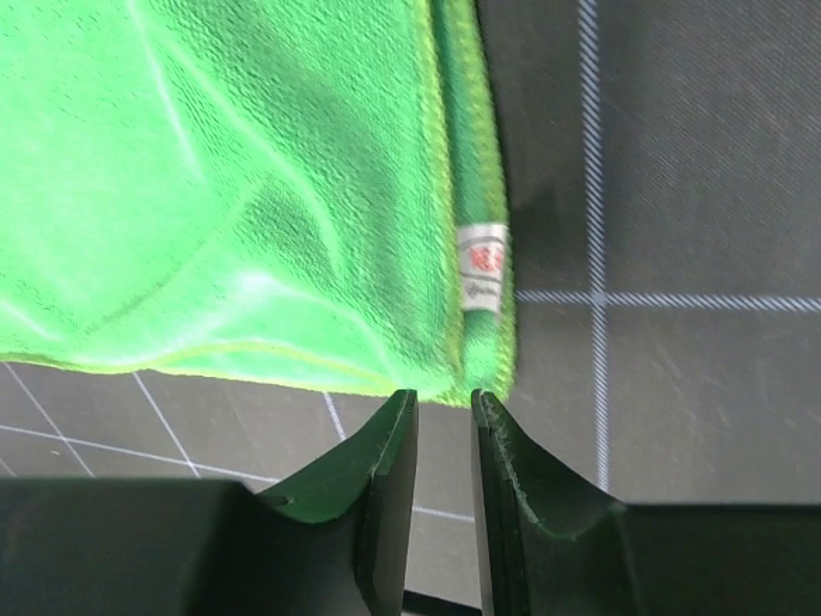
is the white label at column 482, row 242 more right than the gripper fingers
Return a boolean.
True
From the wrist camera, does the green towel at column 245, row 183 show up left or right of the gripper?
left
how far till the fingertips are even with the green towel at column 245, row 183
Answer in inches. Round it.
2
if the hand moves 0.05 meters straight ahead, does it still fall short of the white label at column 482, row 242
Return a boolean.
False
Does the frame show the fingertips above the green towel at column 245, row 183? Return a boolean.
False
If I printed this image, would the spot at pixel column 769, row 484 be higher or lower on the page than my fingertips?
Lower
